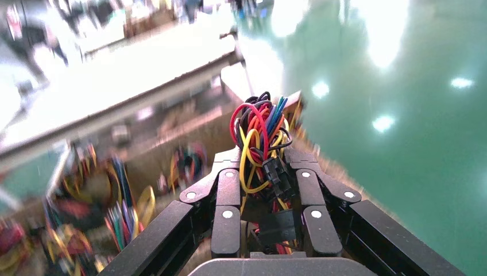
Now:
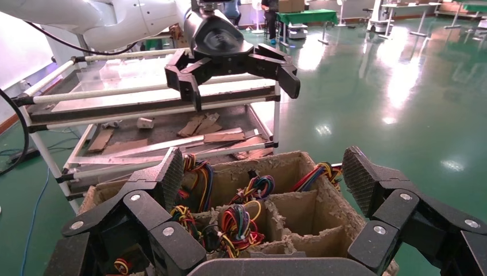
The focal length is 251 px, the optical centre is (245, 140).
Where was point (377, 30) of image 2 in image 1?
out of view
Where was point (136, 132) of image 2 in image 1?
[114, 148]
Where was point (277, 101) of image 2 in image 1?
[243, 64]
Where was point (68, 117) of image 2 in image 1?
[17, 151]
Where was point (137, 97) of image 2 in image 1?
[88, 108]
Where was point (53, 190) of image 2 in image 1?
hidden
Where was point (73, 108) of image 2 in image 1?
[19, 141]
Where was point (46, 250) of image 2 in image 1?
out of view
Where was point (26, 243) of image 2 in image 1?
out of view
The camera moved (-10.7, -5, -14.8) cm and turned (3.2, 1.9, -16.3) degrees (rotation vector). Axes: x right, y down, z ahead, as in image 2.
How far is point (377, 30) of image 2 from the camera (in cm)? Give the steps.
Match in image 1: out of view, so can't triangulate
Depth by eye ~ 516.9 cm
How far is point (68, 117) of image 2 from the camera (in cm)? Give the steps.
Match in image 1: (17, 151)
Lens distortion: small
With the camera's turn undone = (17, 151) rotated by (-3.2, -1.9, 16.3) degrees = (7, 98)
Disparity in x = 7 - 68 = -61 px
Pixels from centre = 7 - 245 = -238 px
Depth = (focal length * move right - pixels from centre * move ahead) / disparity = (251 * (-10.7) - (-238) * (-14.8)) / (-61) = (-2685.7 - 3522.4) / (-61) = -6208.1 / (-61) = 101.8 cm
